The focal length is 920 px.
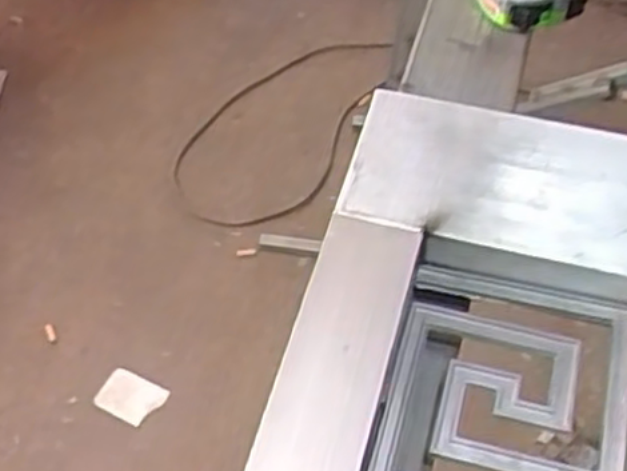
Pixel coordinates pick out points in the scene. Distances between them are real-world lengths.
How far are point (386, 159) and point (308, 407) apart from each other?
0.538 feet

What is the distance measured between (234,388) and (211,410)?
54 millimetres

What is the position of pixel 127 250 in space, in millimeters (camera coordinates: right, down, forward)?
(-339, 27, 1674)

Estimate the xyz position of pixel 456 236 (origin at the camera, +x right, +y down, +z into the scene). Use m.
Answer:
(0.079, 0.001, 0.513)

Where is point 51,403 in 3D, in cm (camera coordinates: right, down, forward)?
(-41.8, 26.8, 145.5)

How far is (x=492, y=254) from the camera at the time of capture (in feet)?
1.66

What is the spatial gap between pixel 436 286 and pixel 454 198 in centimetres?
5.1

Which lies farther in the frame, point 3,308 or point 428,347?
point 3,308

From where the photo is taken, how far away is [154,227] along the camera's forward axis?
5.640 ft

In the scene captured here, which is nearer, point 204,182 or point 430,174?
point 430,174

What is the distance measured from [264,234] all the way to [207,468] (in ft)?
1.49

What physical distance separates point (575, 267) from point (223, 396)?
41.04 inches

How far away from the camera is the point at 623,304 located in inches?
20.06

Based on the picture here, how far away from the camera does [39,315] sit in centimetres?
155.2

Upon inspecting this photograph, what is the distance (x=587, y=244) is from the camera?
50.4 centimetres

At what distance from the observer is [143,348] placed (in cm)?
154.2

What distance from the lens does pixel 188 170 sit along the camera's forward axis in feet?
5.98

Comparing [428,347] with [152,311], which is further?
[152,311]

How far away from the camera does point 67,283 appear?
5.232ft

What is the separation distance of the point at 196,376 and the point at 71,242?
371 mm

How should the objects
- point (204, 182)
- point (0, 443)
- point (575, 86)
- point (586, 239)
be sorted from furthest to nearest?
point (204, 182)
point (575, 86)
point (0, 443)
point (586, 239)

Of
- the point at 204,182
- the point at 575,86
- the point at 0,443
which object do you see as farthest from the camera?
the point at 204,182

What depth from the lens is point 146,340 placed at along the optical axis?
1554 millimetres
